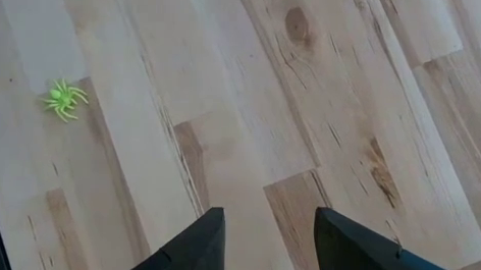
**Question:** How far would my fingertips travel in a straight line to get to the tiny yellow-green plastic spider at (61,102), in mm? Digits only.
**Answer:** 202

